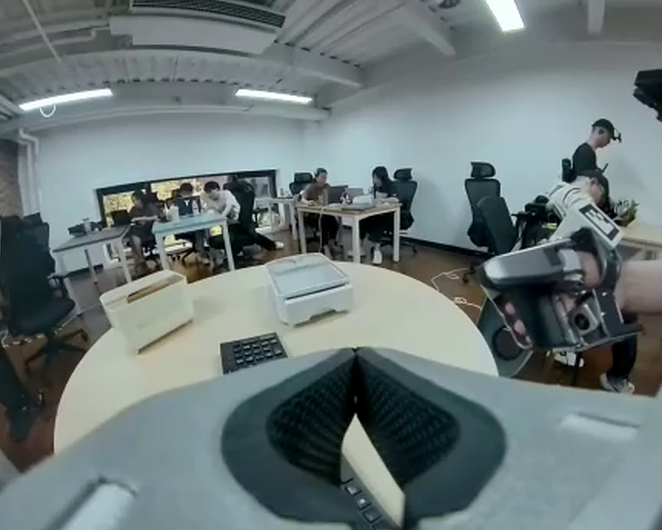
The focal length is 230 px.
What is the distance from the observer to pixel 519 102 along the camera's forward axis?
165.6 cm

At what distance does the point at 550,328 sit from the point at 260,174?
5010 millimetres

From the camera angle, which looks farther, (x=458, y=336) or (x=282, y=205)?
(x=282, y=205)

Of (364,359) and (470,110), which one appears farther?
(470,110)

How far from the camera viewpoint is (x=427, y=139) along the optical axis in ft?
8.767

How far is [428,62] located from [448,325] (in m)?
3.461

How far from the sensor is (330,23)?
1860 mm

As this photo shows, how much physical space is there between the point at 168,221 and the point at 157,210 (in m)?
1.019

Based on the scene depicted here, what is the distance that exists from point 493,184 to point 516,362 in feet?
6.274

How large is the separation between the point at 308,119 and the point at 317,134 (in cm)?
36.6

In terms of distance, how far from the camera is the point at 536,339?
0.178m

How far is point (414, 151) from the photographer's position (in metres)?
2.879

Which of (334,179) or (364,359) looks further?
(334,179)

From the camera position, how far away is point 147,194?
121.67 inches

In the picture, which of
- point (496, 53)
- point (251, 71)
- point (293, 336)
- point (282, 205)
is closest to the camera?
point (293, 336)

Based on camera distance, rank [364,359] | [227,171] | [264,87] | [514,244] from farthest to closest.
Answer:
[227,171] > [264,87] > [514,244] > [364,359]

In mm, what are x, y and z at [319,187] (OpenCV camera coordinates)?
(-161, -1003, 2898)

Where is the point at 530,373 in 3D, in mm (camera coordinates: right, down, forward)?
(1117, 664, 1011)

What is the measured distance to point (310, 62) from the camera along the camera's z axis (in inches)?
100.44

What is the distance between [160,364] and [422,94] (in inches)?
142.15

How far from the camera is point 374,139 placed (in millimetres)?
3333

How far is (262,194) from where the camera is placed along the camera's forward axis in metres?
4.677

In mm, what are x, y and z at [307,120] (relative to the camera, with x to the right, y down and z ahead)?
(-577, -3107, 4492)
